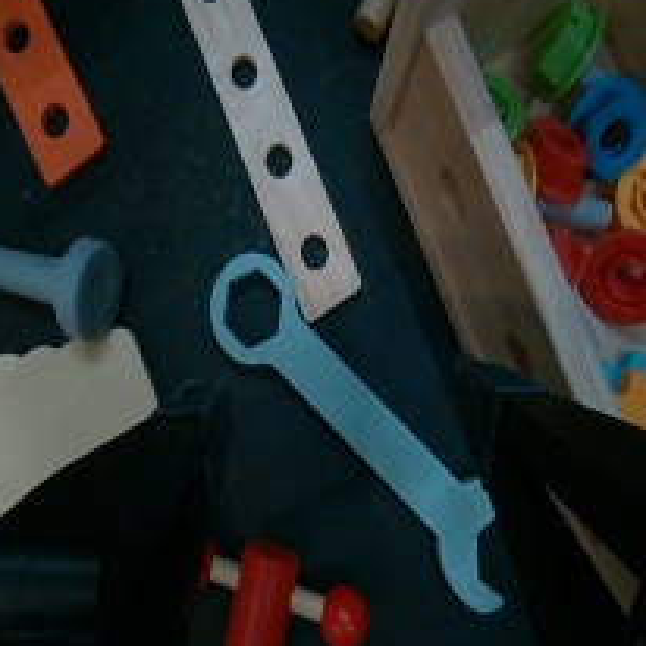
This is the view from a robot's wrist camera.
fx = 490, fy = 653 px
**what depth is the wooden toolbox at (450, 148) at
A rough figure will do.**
170 millimeters.

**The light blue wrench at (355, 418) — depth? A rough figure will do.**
210 millimeters.

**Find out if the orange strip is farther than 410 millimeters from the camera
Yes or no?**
No.

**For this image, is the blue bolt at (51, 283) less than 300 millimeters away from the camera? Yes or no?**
Yes.

